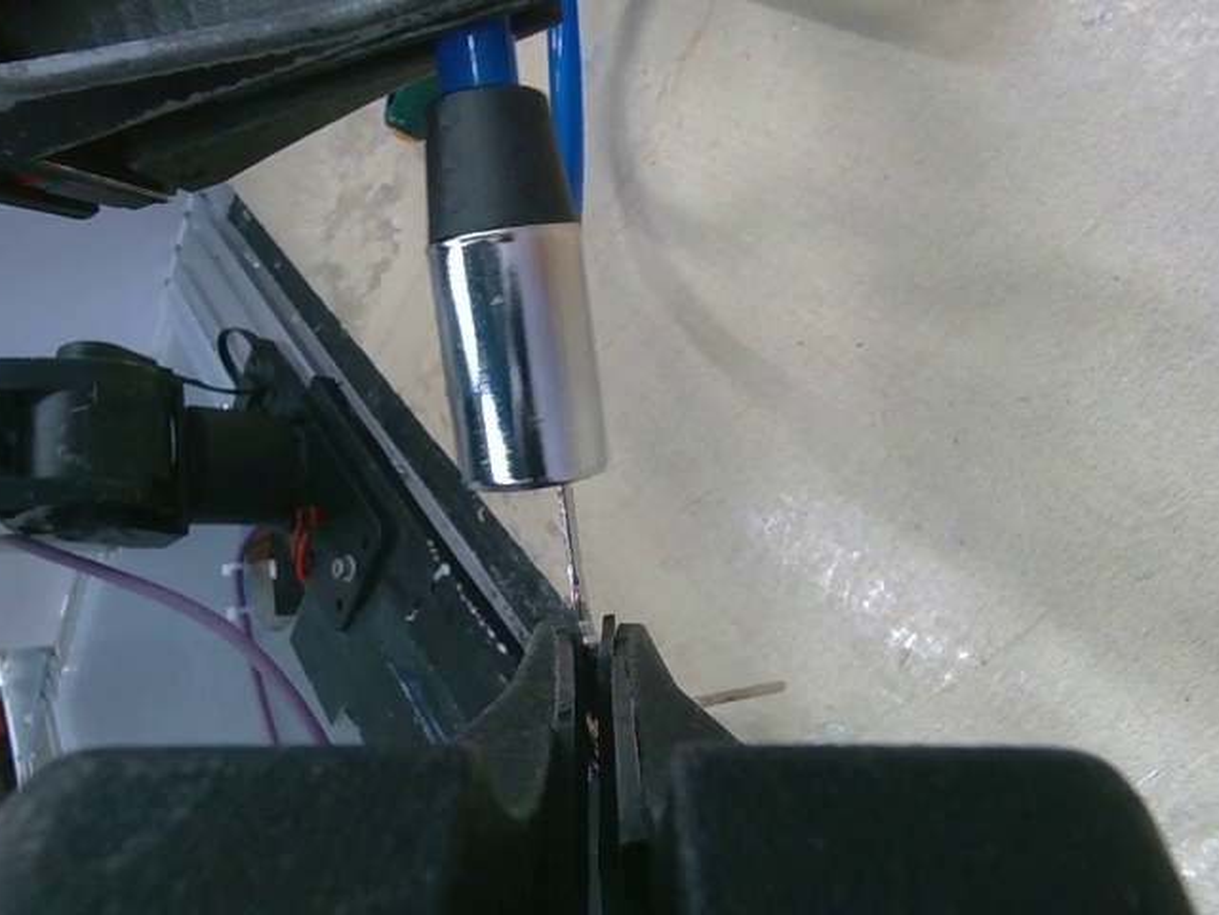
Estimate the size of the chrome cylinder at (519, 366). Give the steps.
Real span ≈ 3.8 cm
Endpoints: (502, 228), (534, 486)
Apparent span = √((534 − 502)² + (486 − 228)²) = 260 px
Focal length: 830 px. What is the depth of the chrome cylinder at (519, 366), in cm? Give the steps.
Depth = focal length × real span / apparent span = 830 × 3.8 / 260 = 12.1 cm
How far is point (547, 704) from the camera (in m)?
0.095
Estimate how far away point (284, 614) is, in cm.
47.2
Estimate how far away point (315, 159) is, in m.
0.496
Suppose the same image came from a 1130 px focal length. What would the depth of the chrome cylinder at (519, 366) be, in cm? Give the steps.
Depth = focal length × real span / apparent span = 1130 × 3.8 / 260 = 16.5 cm
